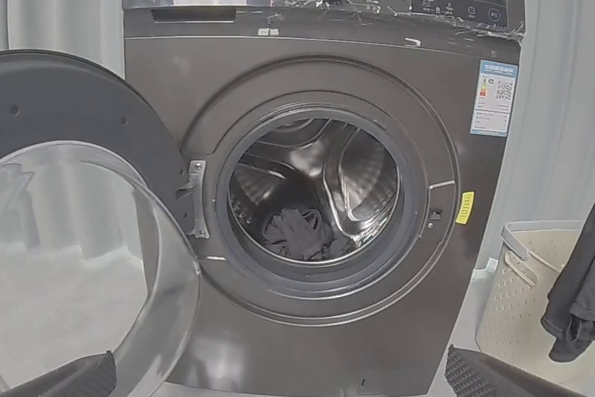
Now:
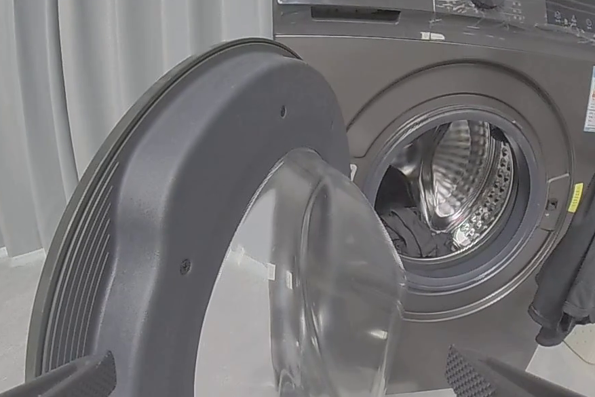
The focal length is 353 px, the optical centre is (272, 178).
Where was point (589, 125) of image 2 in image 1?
[478, 127]
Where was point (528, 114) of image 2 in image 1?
[396, 113]
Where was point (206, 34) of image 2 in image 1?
hidden
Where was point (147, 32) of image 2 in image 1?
[85, 31]
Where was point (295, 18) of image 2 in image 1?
[139, 21]
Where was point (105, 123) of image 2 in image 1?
hidden
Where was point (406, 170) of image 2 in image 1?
[313, 172]
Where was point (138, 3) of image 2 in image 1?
[77, 3]
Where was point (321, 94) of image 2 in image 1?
[93, 93]
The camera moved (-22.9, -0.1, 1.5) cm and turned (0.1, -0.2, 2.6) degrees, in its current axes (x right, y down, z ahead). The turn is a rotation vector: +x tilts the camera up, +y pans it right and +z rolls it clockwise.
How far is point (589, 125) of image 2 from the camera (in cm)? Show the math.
Same point in image 1: (478, 127)
Lens distortion: too large to triangulate
Depth ~ 47.1 cm
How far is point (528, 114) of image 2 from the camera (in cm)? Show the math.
Same point in image 1: (396, 113)
Lens distortion: too large to triangulate
Depth ~ 48.3 cm
